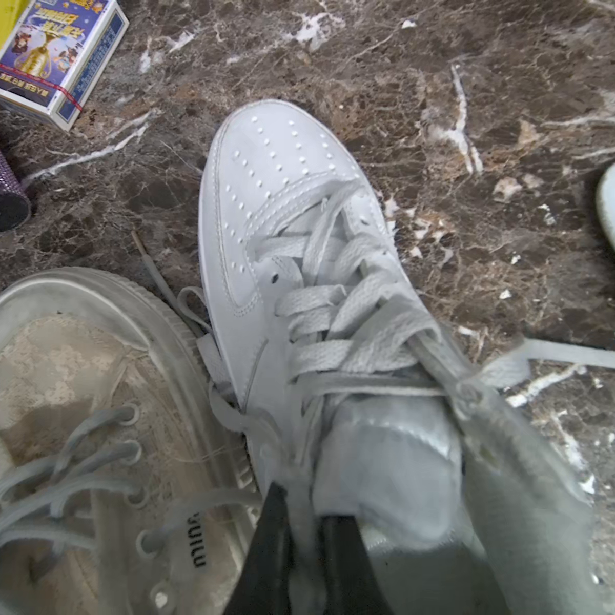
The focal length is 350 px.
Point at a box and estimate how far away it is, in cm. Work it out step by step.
Location: (42, 75)
Edges: (15, 28), (99, 75)
Apparent size = √((99 − 15)² + (75 − 28)²) = 96 px
Actual size ≈ 6.3 cm
Depth = focal length × actual size / apparent size = 350 × 6.3 / 96 = 23.0 cm
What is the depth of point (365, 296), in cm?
10.8
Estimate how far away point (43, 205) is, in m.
0.23
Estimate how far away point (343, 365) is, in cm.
9.6
